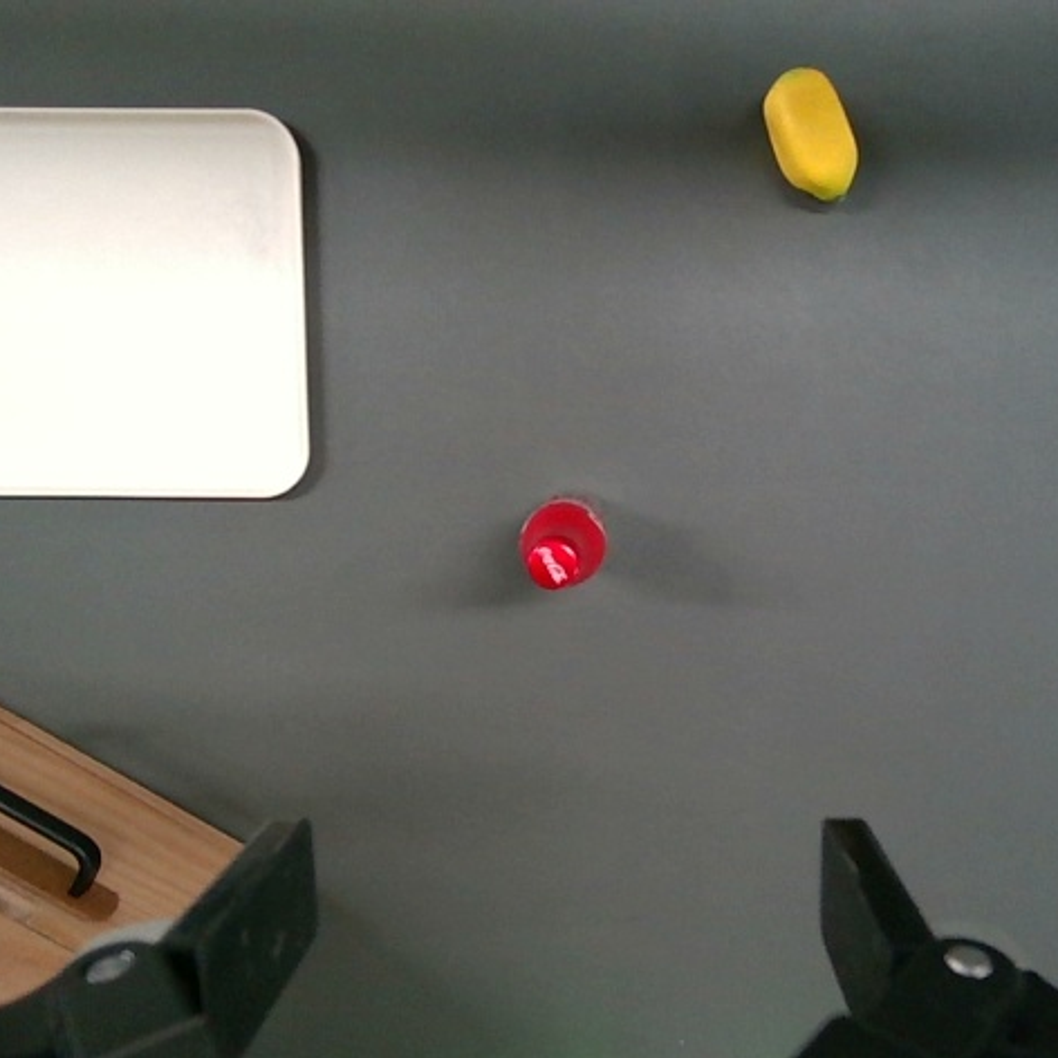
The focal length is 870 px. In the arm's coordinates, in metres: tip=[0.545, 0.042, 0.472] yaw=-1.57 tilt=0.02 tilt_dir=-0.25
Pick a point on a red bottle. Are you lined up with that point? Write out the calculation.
Red bottle: at (561, 545)
Where the gripper would land: (596, 566)
Error right in the image ~ -0.018 m
Error up in the image ~ 0.018 m
Image right, in the arm's axes = (cos(yaw), sin(yaw)) = (cos(-1.57), sin(-1.57)) = (0.001, -1.000)
Image up, in the arm's axes = (-sin(yaw), cos(yaw)) = (1.000, 0.001)
Move = error right * image right + error up * image up = -0.018 * (0.001, -1.000) + 0.018 * (1.000, 0.001) = (0.018, 0.018) m
New position = tip + move = (0.545, 0.042) + (0.018, 0.018) = (0.563, 0.060) m
Length of the move = sqrt(0.018**2 + 0.018**2) = 0.025 m
Lined up (within 0.02 m)? 0.025 >= 0.02, so no
